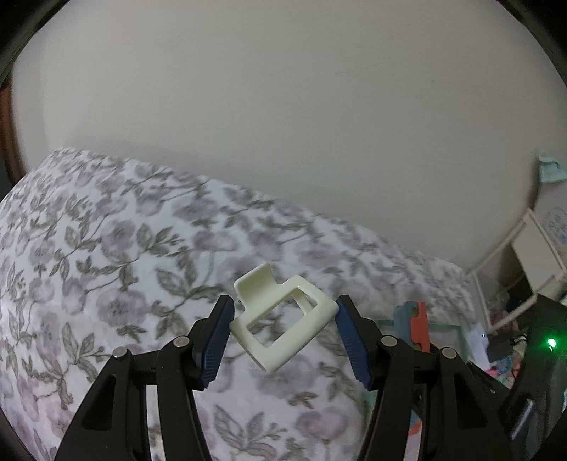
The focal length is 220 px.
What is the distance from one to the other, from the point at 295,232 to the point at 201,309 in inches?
7.64

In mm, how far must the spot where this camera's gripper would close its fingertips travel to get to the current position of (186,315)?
156

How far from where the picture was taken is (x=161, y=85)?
0.28 metres

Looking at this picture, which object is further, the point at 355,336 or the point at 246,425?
the point at 246,425

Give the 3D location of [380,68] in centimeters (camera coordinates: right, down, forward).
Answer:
(15.4, -27.5, 23.5)

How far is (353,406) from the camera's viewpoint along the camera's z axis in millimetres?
202

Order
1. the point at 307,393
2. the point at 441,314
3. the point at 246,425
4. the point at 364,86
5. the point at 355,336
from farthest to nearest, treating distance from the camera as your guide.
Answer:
the point at 441,314, the point at 364,86, the point at 307,393, the point at 246,425, the point at 355,336

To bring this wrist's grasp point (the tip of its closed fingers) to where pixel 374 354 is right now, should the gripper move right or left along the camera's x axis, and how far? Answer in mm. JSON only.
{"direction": "right", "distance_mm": 33}

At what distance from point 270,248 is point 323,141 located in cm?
20.0

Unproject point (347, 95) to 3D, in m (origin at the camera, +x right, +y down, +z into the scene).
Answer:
(0.103, -0.236, 0.278)

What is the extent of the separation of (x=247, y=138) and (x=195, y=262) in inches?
9.10

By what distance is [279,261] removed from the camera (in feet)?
1.02

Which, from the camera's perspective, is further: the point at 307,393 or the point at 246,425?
the point at 307,393

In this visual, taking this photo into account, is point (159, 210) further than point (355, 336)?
Yes

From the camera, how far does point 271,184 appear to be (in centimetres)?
40.2

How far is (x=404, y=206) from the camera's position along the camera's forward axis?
389 mm

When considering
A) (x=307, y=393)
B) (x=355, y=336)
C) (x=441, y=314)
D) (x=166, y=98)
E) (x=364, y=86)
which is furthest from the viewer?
(x=441, y=314)

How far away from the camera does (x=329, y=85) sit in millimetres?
272

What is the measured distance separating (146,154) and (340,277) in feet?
1.52

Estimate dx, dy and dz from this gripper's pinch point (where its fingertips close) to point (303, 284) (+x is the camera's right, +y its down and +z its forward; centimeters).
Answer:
(1.2, -1.2, -1.1)

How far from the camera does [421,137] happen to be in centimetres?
29.4

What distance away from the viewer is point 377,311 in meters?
0.30

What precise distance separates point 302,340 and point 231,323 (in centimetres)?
3.6

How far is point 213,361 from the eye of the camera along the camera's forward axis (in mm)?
74

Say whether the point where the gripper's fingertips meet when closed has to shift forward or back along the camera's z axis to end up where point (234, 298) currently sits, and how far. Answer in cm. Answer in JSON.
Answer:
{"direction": "forward", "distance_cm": 12.8}

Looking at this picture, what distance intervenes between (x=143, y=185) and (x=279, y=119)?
0.27 metres

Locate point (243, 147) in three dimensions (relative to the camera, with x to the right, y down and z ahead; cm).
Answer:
(-7.0, -17.3, 36.2)
